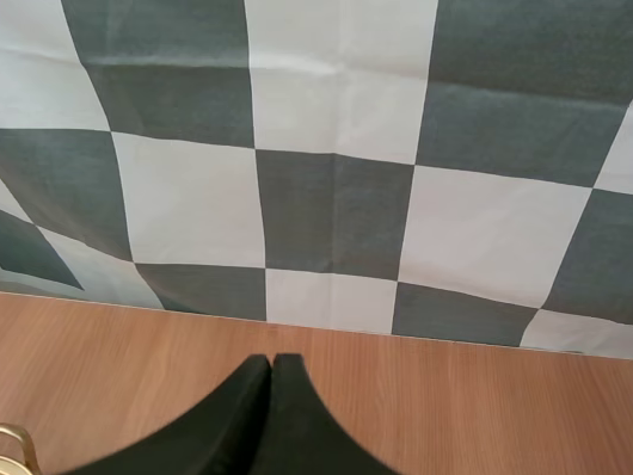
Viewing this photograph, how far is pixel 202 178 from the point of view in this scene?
0.491 metres

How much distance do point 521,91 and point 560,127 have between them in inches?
1.82

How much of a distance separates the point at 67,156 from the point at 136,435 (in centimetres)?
30.6

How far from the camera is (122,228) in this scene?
543 millimetres

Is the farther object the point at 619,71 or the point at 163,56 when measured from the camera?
the point at 163,56

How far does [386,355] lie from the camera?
0.551 metres

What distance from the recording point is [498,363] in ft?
1.770

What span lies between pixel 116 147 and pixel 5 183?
0.569ft

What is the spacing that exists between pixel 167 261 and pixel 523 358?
0.443 m

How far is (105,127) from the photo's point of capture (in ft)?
1.555

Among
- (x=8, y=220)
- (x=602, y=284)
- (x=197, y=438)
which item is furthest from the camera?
(x=8, y=220)

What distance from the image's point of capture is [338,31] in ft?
1.239

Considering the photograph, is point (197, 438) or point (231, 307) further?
point (231, 307)

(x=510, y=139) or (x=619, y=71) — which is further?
(x=510, y=139)

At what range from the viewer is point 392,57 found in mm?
380

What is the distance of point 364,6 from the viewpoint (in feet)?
1.181

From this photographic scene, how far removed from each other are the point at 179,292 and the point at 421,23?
16.37 inches

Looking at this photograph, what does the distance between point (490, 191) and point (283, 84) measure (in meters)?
0.214

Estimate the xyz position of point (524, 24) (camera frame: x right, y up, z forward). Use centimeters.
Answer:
(15.2, 15.6, 33.5)

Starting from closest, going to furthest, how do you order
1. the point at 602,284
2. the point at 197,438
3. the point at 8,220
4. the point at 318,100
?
the point at 197,438
the point at 318,100
the point at 602,284
the point at 8,220

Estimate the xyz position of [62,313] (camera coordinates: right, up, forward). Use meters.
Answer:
(-0.328, -0.098, 0.600)

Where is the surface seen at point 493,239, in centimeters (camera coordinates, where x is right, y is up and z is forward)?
(17.8, -0.2, 46.0)

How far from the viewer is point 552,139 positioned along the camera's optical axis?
0.384m
